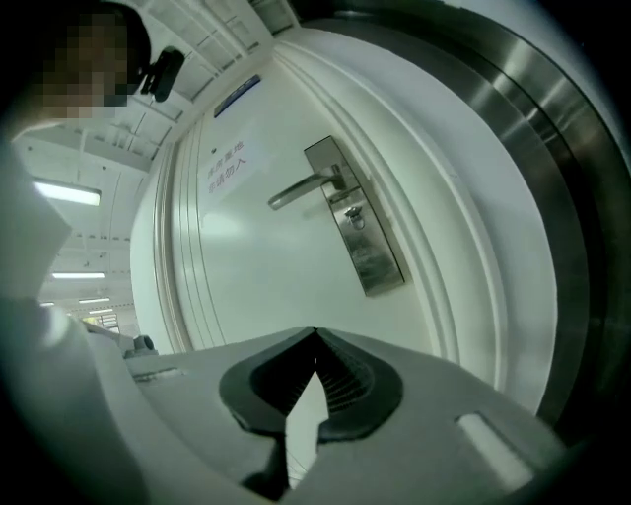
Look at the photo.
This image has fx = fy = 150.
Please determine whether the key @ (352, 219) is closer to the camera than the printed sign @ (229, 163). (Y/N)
Y

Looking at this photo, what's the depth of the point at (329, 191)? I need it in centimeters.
The point at (329, 191) sits about 25.5 cm away.

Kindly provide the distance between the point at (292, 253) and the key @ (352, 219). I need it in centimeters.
~12.7 cm

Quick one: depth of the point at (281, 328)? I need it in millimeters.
283 mm or so.

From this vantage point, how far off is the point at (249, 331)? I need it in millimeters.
312 mm, roughly.

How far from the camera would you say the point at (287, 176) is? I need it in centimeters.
I'd say 29.2 cm.

